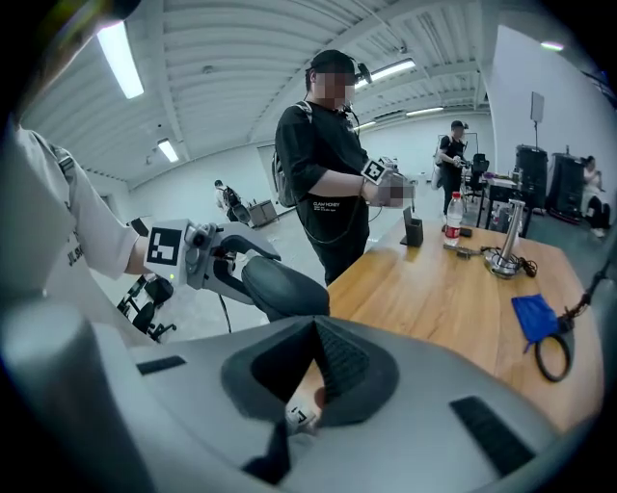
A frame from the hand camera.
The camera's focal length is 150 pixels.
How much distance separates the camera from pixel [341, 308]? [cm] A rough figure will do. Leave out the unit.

42

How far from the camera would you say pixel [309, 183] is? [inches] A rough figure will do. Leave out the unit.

20

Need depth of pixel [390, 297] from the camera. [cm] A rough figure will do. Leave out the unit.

41

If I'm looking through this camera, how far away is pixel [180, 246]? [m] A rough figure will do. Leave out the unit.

0.16

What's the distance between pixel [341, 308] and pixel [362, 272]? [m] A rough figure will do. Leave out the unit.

0.17

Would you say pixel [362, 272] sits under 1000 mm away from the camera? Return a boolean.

true

